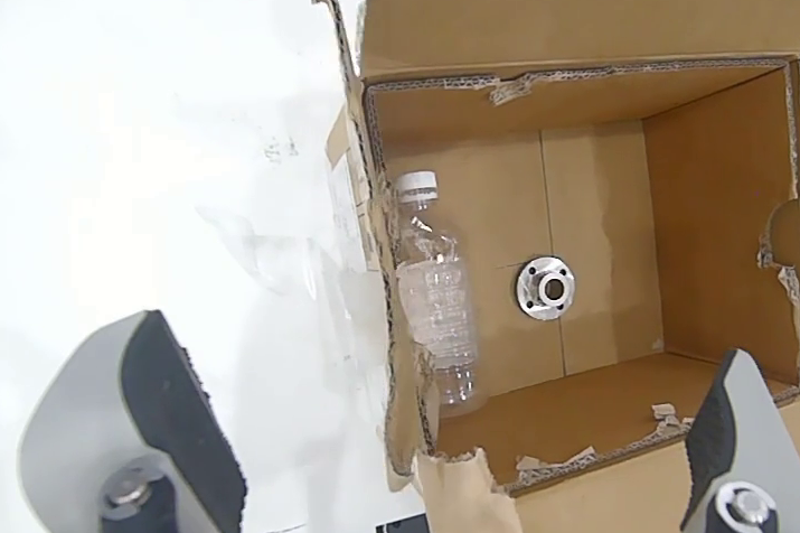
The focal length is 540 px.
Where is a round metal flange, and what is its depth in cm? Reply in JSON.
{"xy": [544, 284], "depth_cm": 46.7}
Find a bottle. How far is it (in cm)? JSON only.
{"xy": [434, 292], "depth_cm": 39.8}
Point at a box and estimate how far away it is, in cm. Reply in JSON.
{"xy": [599, 1], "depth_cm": 25.2}
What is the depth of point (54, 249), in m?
0.357
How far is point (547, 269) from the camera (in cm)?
46.9
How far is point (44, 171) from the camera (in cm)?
35.0
